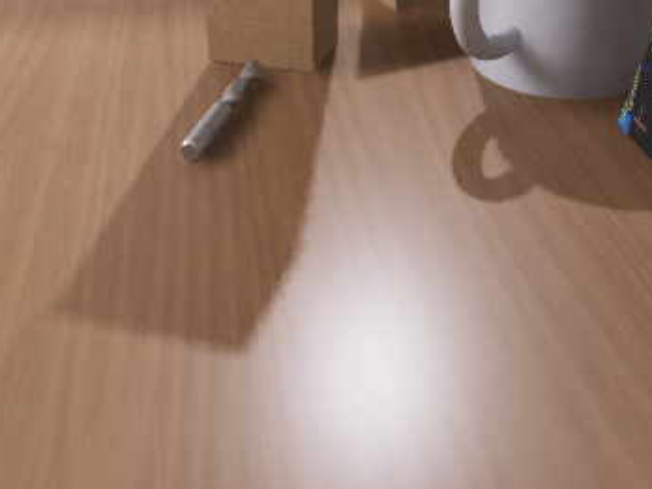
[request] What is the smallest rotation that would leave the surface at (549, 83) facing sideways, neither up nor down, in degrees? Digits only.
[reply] 0
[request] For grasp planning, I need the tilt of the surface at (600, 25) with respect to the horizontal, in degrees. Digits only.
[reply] 90
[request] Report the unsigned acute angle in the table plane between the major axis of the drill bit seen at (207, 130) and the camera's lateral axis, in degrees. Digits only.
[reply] 75
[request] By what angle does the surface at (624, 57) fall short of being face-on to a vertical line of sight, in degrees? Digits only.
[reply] 90
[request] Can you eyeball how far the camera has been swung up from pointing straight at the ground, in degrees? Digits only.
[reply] 53
